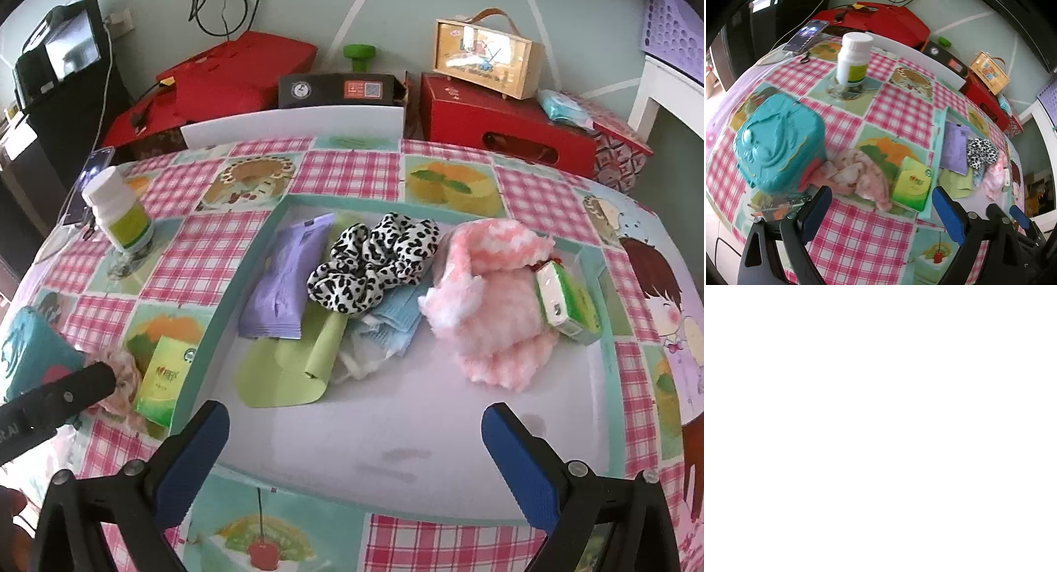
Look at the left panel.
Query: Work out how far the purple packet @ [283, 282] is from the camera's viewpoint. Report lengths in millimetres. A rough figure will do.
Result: 203 mm
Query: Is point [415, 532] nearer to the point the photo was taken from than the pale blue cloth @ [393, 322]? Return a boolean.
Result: true
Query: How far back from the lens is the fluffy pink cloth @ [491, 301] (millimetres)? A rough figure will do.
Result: 178 mm
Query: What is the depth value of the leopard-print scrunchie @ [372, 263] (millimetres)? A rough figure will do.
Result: 202 mm
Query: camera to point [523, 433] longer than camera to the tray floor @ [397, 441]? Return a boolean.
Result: false
